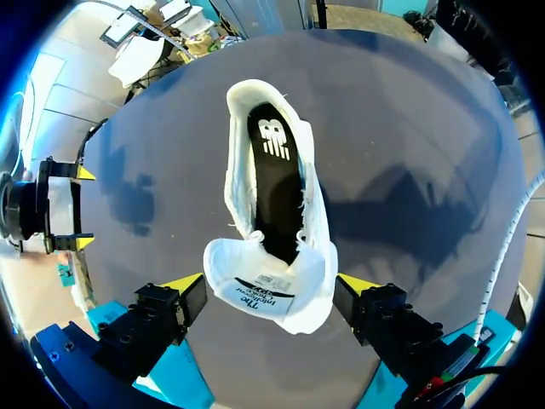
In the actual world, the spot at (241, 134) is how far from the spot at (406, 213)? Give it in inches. Approximately 9.2 inches.
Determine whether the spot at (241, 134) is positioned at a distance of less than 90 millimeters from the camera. no
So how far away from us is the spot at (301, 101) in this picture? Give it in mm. I'd say 232 millimeters.
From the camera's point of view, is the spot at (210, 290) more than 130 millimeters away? yes
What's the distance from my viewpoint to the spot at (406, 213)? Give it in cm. 19.7 centimeters, roughly.
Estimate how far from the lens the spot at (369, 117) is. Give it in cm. The depth is 20.8 centimeters.
